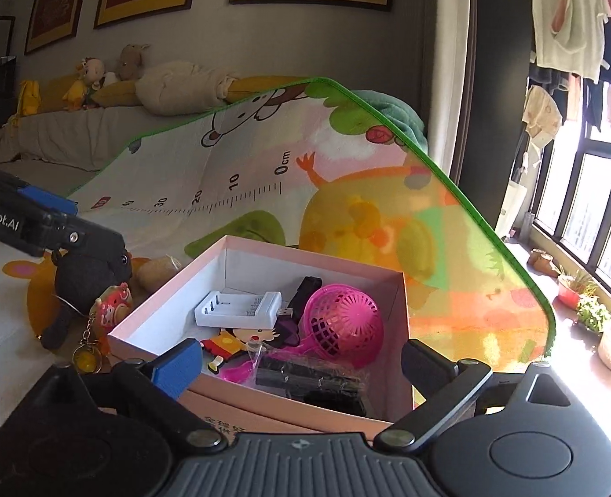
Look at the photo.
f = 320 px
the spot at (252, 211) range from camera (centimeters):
49.7
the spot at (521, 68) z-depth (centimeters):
74.6
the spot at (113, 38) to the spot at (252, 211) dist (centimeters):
161.7
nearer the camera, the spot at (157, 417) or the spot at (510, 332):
spot at (157, 417)
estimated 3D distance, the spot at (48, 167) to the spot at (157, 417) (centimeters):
163.7
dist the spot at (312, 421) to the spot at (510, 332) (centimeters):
25.1
